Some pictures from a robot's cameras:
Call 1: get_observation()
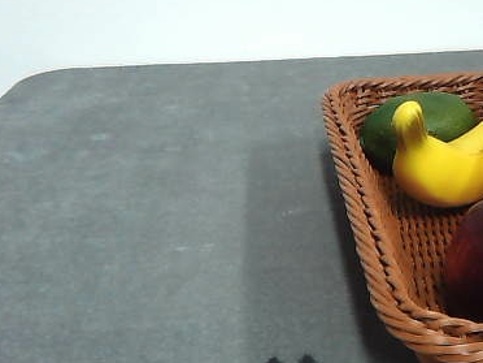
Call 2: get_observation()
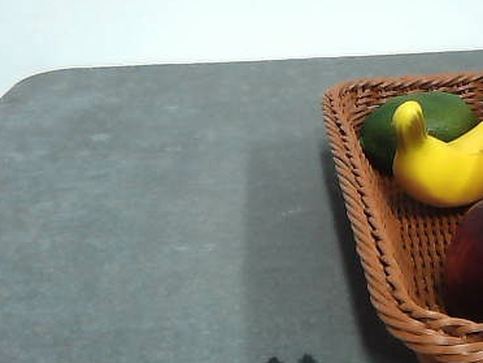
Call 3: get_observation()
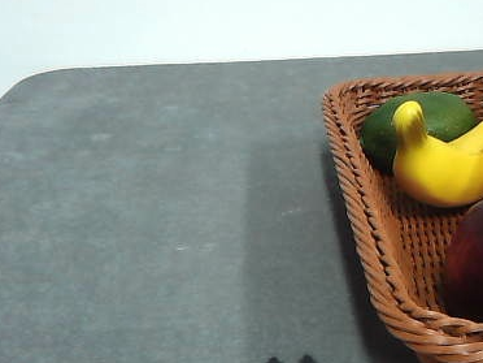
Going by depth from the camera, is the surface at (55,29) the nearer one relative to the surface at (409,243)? No.
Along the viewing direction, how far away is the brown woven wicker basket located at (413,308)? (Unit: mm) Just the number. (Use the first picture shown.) 212
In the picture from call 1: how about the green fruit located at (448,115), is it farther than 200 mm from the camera Yes.
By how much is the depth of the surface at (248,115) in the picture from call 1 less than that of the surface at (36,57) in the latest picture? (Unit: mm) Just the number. 157
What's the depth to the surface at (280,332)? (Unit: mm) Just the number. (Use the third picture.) 298
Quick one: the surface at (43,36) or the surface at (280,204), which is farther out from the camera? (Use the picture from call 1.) surface at (43,36)
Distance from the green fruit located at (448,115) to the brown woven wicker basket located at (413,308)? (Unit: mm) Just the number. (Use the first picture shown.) 218
